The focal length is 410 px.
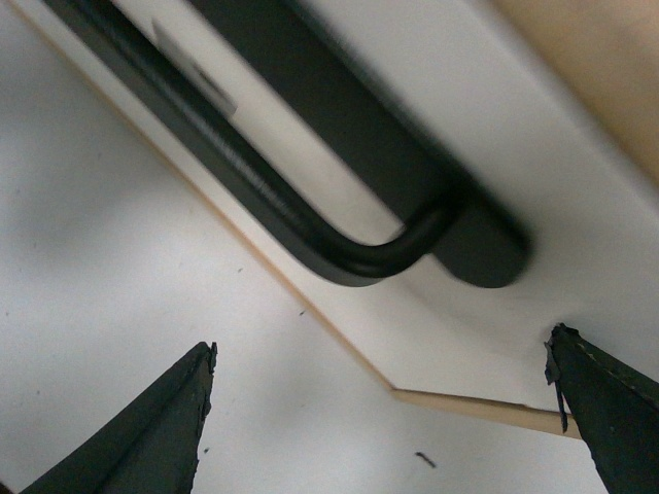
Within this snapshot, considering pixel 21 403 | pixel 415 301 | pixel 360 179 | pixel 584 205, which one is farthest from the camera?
pixel 21 403

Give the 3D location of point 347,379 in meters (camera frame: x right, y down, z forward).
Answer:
(0.011, 0.077, 0.249)

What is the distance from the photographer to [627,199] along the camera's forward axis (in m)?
0.068

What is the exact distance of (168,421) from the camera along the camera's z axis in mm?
78

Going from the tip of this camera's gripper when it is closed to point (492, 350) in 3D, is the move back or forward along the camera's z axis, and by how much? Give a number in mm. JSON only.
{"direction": "forward", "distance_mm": 28}

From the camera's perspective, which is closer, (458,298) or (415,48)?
(415,48)

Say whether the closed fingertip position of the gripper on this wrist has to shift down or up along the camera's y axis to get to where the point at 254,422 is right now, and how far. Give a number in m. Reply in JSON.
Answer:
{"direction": "down", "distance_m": 0.072}

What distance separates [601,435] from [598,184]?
53mm

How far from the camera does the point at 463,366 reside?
0.153m

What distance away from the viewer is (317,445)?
23.4cm

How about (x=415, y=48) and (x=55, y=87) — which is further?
(x=55, y=87)

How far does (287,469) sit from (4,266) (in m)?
0.186

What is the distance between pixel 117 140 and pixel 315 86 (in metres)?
0.201

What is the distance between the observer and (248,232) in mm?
230

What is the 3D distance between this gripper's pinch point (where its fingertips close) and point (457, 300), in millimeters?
38

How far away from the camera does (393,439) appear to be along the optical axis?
24.8cm

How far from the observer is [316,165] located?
117 mm

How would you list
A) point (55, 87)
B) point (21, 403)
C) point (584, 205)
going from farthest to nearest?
point (55, 87) > point (21, 403) > point (584, 205)

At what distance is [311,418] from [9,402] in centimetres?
15.2

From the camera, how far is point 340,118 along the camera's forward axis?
0.095 m

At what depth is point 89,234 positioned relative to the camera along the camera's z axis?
0.228 meters

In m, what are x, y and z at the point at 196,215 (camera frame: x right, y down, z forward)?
(-0.081, -0.022, 0.248)

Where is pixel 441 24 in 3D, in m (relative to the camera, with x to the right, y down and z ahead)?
(0.019, -0.039, 0.070)

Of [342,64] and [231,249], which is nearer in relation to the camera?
[342,64]

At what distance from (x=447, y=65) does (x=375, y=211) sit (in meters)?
0.046

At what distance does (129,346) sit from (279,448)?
9.9 cm

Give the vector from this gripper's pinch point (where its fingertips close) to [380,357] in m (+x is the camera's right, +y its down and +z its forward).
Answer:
(0.020, 0.035, 0.123)
